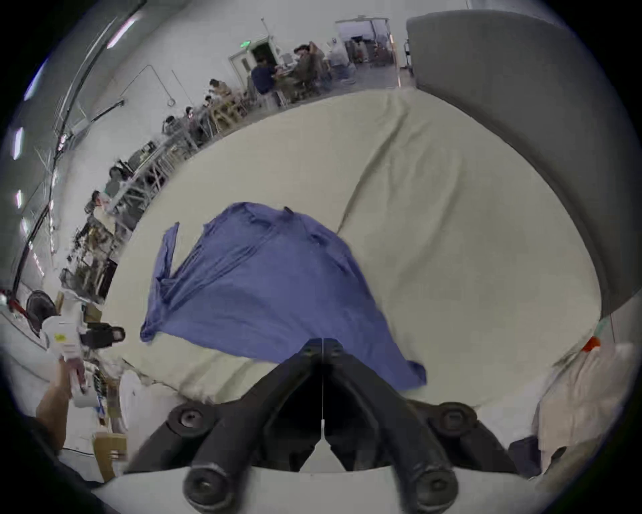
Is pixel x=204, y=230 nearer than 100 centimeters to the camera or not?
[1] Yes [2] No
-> 1
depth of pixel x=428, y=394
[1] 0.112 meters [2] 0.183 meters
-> 2
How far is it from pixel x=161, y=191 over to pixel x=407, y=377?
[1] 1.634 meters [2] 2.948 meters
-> 1
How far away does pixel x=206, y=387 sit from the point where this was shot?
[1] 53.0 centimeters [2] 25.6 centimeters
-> 2
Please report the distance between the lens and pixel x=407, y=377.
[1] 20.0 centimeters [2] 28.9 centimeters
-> 1
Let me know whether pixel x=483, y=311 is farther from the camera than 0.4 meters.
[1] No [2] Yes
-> 1
